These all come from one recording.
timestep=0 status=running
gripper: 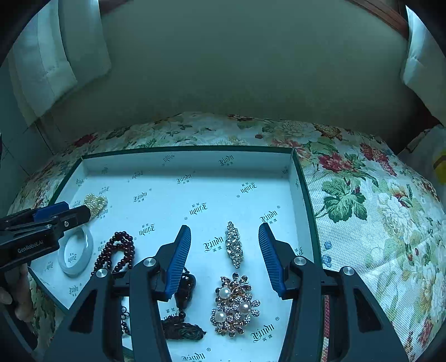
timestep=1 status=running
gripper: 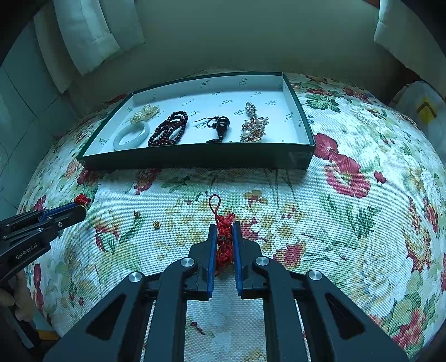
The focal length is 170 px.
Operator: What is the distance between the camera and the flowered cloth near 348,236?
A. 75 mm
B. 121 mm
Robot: B.
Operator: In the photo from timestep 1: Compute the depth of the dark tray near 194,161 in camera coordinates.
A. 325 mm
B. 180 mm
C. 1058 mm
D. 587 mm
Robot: B.
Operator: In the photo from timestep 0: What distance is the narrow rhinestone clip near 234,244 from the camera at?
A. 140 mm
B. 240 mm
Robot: A.
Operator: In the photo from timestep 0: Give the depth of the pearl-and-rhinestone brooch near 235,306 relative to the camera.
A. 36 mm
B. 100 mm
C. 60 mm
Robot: B.
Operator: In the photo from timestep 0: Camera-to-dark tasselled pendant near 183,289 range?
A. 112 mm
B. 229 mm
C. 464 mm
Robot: A.
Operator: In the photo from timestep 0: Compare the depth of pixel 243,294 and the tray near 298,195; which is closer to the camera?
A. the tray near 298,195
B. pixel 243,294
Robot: B.
